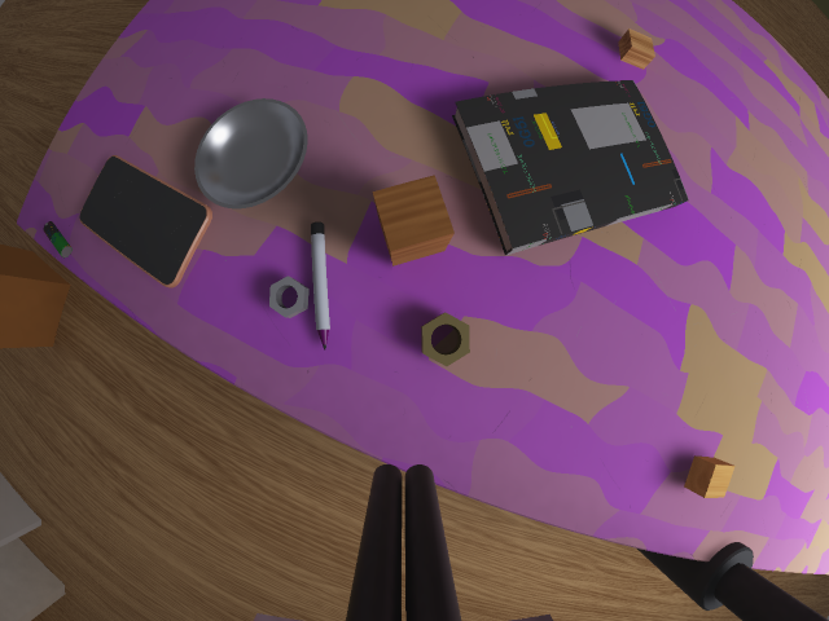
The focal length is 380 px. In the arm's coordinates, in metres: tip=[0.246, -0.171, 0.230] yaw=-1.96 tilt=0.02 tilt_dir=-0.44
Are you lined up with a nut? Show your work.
Nut: at (461, 339)
Going straight down, the gripper lands at: (403, 403)
Error right in the image ≈ 0.039 m
Error up in the image ≈ 0.047 m
Image right, in the arm's axes = (cos(yaw), sin(yaw)) = (cos(-1.96), sin(-1.96)) = (-0.379, -0.925)
Image up, in the arm's axes = (-sin(yaw), cos(yaw)) = (0.925, -0.379)
Move = error right * image right + error up * image up = 0.039 * (-0.379, -0.925) + 0.047 * (0.925, -0.379) = (0.029, -0.054) m
Goal = tip + move = (0.246, -0.171) + (0.029, -0.054) = (0.275, -0.225) m
Distance to move = sqrt(0.029^2 + (-0.054)^2) = 0.061 m
Lined up (within 0.02 m)? 0.061 >= 0.02, so no
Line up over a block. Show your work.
Block: at (413, 219)
Going straight down, the gripper lands at: (403, 403)
Error right in the image ≈ 0.004 m
Error up in the image ≈ 0.119 m
Image right, in the arm's axes = (cos(yaw), sin(yaw)) = (cos(-1.96), sin(-1.96)) = (-0.379, -0.925)
Image up, in the arm's axes = (-sin(yaw), cos(yaw)) = (0.925, -0.379)
Move = error right * image right + error up * image up = 0.004 * (-0.379, -0.925) + 0.119 * (0.925, -0.379) = (0.109, -0.049) m
Goal = tip + move = (0.246, -0.171) + (0.109, -0.049) = (0.355, -0.220) m
Distance to move = sqrt(0.109^2 + (-0.049)^2) = 0.120 m
Lined up before the move (within 0.02 m)? 0.120 >= 0.02, so no
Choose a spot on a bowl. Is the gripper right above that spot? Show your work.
Bowl: at (250, 153)
Going straight down, the gripper lands at: (403, 403)
Error right in the image ≈ -0.127 m
Error up in the image ≈ 0.193 m
Image right, in the arm's axes = (cos(yaw), sin(yaw)) = (cos(-1.96), sin(-1.96)) = (-0.379, -0.925)
Image up, in the arm's axes = (-sin(yaw), cos(yaw)) = (0.925, -0.379)
Move = error right * image right + error up * image up = -0.127 * (-0.379, -0.925) + 0.193 * (0.925, -0.379) = (0.227, 0.044) m
Goal = tip + move = (0.246, -0.171) + (0.227, 0.044) = (0.473, -0.127) m
Distance to move = sqrt(0.227^2 + 0.044^2) = 0.231 m
Lined up (within 0.02 m)? 0.231 >= 0.02, so no
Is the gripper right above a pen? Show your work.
Pen: at (320, 281)
Going straight down, the gripper lands at: (403, 403)
Error right in the image ≈ -0.059 m
Error up in the image ≈ 0.087 m
Image right, in the arm's axes = (cos(yaw), sin(yaw)) = (cos(-1.96), sin(-1.96)) = (-0.379, -0.925)
Image up, in the arm's axes = (-sin(yaw), cos(yaw)) = (0.925, -0.379)
Move = error right * image right + error up * image up = -0.059 * (-0.379, -0.925) + 0.087 * (0.925, -0.379) = (0.103, 0.022) m
Goal = tip + move = (0.246, -0.171) + (0.103, 0.022) = (0.349, -0.149) m
Distance to move = sqrt(0.103^2 + 0.022^2) = 0.105 m
Lined up (within 0.02 m)? 0.105 >= 0.02, so no
